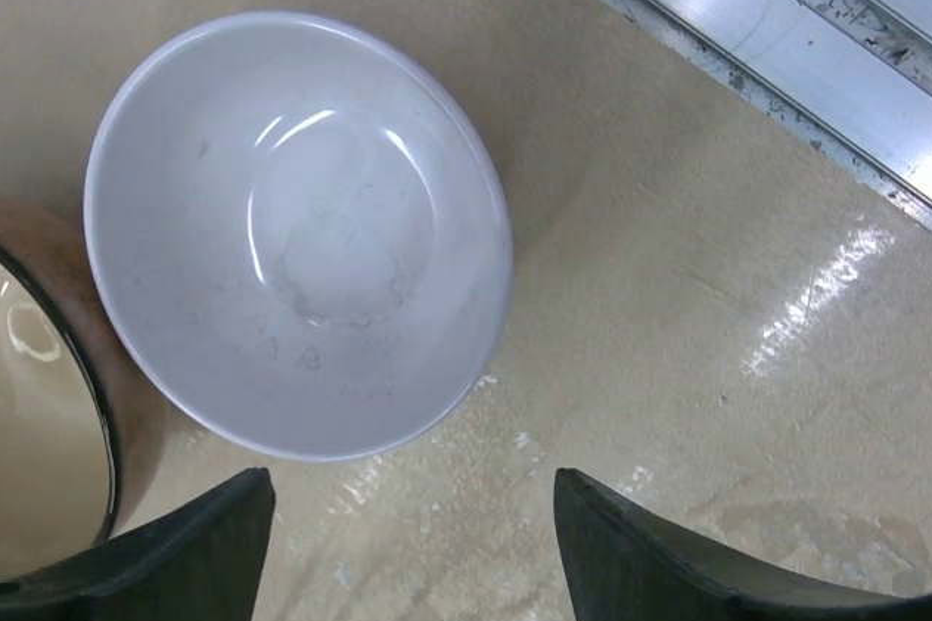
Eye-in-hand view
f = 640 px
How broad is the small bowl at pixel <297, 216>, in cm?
10.8 centimeters
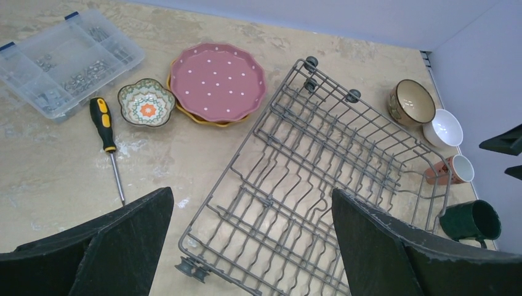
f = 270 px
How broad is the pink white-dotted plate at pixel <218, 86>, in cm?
19.3 centimeters
